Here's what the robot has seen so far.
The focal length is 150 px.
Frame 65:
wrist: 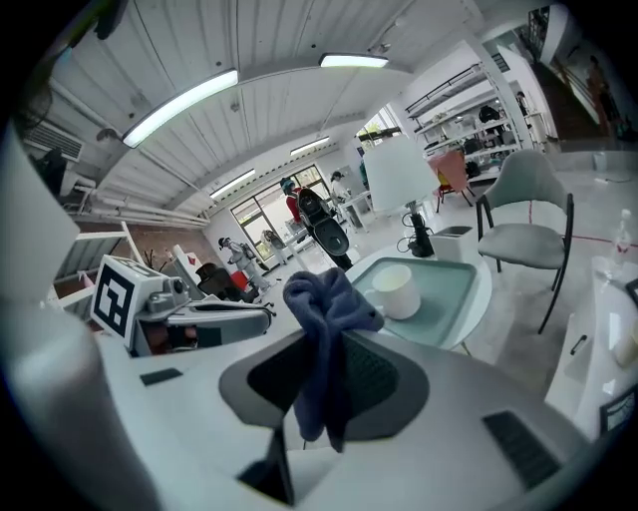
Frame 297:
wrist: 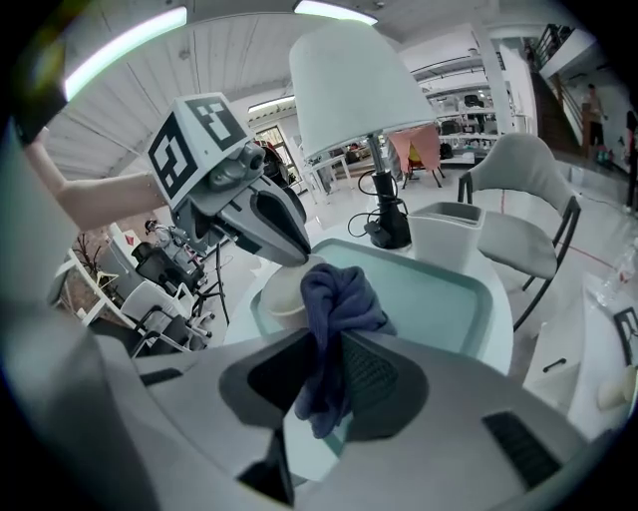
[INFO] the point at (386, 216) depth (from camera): 0.27 meters
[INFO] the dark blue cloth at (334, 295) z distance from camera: 0.11 meters
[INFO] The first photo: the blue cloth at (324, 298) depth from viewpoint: 0.11 meters
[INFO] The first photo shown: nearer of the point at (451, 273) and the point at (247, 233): the point at (451, 273)
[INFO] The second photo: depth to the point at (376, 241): 0.27 meters
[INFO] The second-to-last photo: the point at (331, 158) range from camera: 4.53 meters
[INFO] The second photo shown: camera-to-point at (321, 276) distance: 0.12 meters
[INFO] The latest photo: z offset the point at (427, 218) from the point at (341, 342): 0.06 meters
